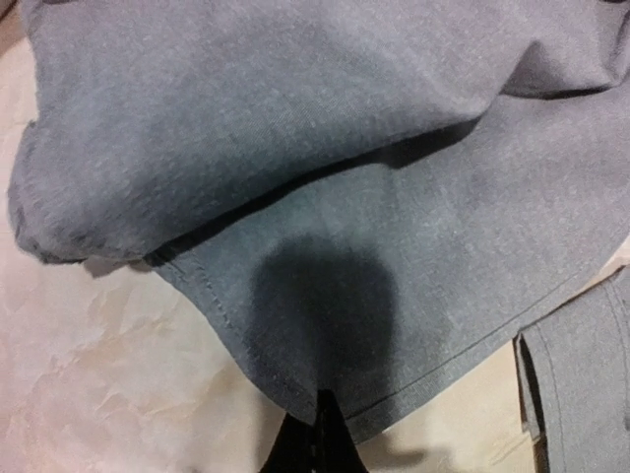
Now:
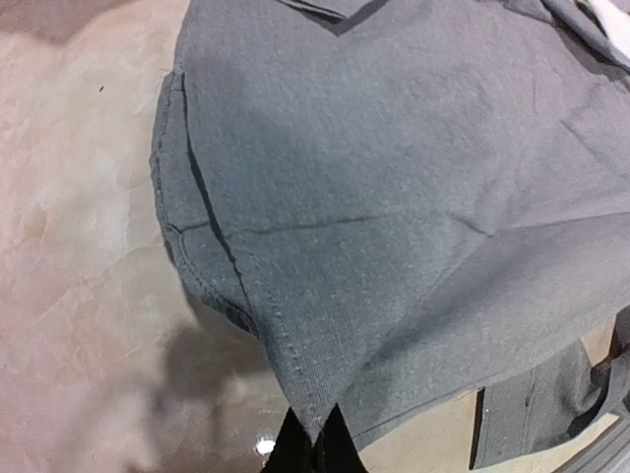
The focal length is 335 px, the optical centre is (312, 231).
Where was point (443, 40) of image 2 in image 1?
out of view
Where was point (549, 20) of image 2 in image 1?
out of view
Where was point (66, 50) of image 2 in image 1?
out of view
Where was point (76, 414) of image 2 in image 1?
out of view
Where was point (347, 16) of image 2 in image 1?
out of view
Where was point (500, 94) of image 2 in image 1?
out of view
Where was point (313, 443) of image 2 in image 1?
on the gripper
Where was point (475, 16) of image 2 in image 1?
out of view
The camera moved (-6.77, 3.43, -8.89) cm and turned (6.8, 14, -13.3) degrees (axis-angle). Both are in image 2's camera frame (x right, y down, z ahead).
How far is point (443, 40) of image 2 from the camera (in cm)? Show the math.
Same point in image 1: out of view, so can't triangulate
Depth by eye: about 21.4 cm
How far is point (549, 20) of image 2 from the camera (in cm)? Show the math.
Same point in image 1: out of view, so can't triangulate
Depth by eye: about 27.0 cm
